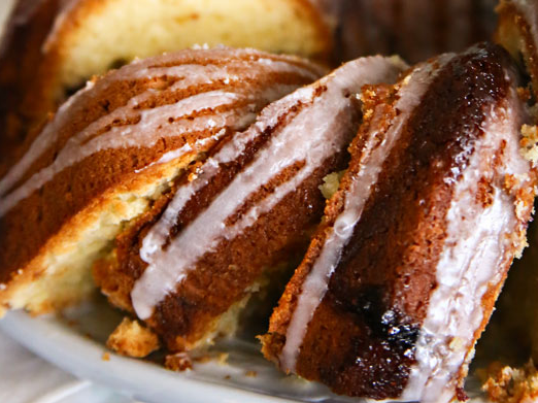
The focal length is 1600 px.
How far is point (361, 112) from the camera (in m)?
0.401
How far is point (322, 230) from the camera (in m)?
0.385
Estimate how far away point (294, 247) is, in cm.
39.8
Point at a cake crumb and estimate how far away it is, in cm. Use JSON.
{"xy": [520, 390], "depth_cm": 38.5}
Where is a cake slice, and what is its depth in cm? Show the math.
Position in the image: (412, 236)
Opposite edges: (344, 394), (496, 47)
Apparent span = √((496 - 344)² + (394 - 47)²) = 379 px
Actual span ≈ 8.9 cm
Distance from the camera = focal length × actual span / apparent span = 1600 × 8.9 / 379 = 37.6 cm
